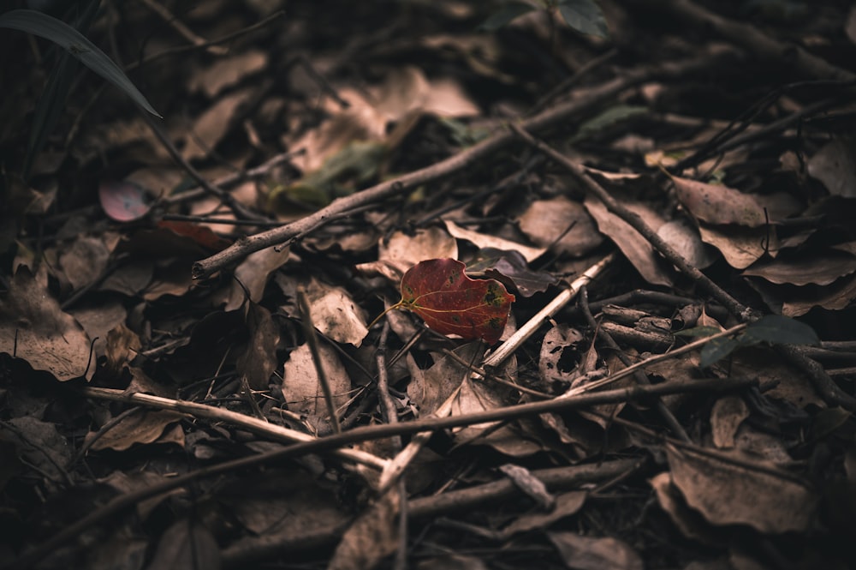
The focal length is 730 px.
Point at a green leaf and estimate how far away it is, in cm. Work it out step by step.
Pixel: (780, 332)
Endpoints: (746, 330), (817, 333)
Size in the image = √((817 - 746)² + (333 - 330)²) = 71 px
Actual size ≈ 3.1 cm
Distance = focal length × actual size / size in the image = 730 × 3.1 / 71 = 31.9 cm
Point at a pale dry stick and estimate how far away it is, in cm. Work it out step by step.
Pixel: (453, 162)
Endpoints: (196, 269), (727, 51)
Size in the image = √((727 - 196)² + (269 - 51)²) = 574 px
Actual size ≈ 36.5 cm
Distance = focal length × actual size / size in the image = 730 × 36.5 / 574 = 46.4 cm
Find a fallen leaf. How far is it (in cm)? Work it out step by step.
Pixel: (741, 492)
Endpoints: (669, 466), (815, 514)
Size in the image = √((815 - 669)² + (514 - 466)²) = 154 px
Actual size ≈ 6.2 cm
Distance = focal length × actual size / size in the image = 730 × 6.2 / 154 = 29.4 cm
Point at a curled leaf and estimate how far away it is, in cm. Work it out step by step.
Pixel: (455, 300)
Endpoints: (401, 279), (507, 321)
Size in the image = √((507 - 401)² + (321 - 279)²) = 114 px
Actual size ≈ 5.4 cm
Distance = focal length × actual size / size in the image = 730 × 5.4 / 114 = 34.6 cm
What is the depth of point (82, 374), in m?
0.36
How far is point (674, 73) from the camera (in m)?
0.54
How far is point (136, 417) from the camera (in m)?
0.34
